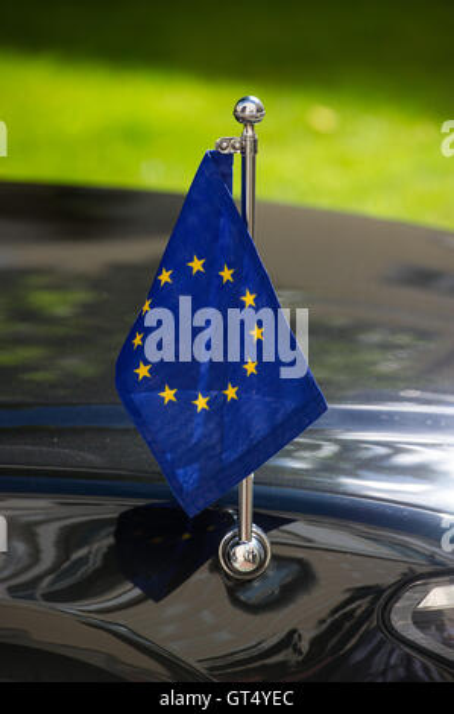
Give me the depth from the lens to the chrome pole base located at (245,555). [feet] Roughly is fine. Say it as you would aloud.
Four feet.
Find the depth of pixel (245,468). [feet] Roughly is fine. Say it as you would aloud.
Four feet.
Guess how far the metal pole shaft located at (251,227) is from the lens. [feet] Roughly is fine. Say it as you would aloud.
Four feet.
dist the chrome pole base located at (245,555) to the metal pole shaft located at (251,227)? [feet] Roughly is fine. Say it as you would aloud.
One foot.
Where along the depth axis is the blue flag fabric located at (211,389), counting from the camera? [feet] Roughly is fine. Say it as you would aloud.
Four feet.
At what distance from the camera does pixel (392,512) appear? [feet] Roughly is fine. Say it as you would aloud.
Four feet.
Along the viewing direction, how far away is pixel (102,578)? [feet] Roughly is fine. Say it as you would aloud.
Four feet.
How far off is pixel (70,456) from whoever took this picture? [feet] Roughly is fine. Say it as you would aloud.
Five feet.
